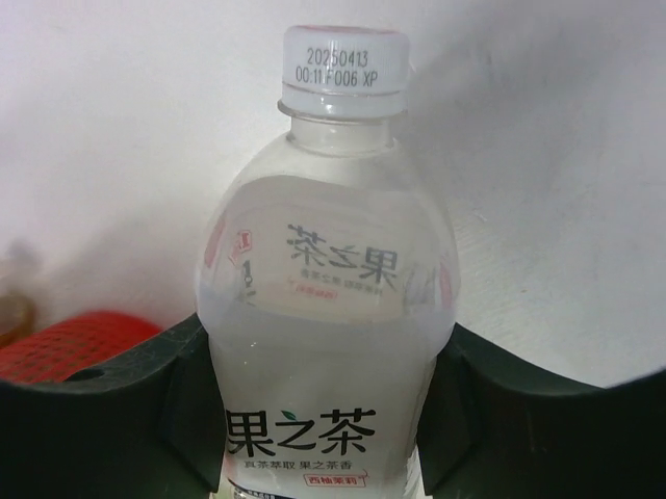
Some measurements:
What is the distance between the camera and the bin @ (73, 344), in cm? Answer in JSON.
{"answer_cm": 27.4}
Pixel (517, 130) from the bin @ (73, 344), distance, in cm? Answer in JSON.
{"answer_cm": 30.8}
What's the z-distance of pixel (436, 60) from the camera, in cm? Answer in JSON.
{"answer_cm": 21.6}
